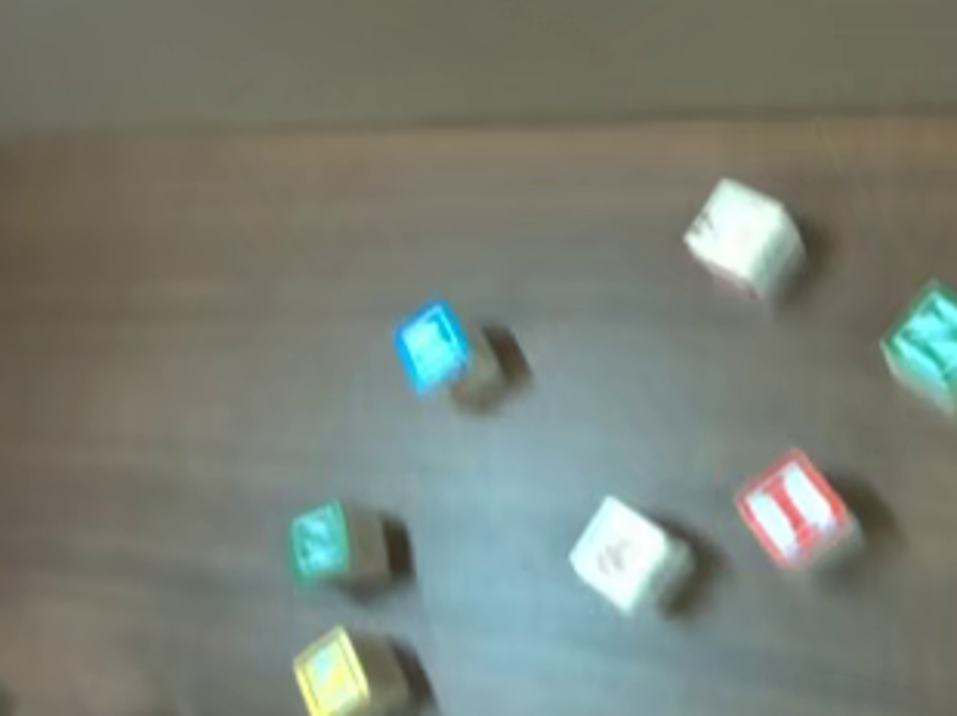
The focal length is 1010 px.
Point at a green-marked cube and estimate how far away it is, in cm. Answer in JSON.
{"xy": [946, 341], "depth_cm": 34.9}
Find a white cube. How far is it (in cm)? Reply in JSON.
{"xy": [742, 239], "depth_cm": 39.3}
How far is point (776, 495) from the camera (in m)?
0.357
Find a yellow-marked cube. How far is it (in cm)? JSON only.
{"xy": [350, 677], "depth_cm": 40.8}
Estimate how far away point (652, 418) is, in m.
0.420
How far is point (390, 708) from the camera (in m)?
0.432
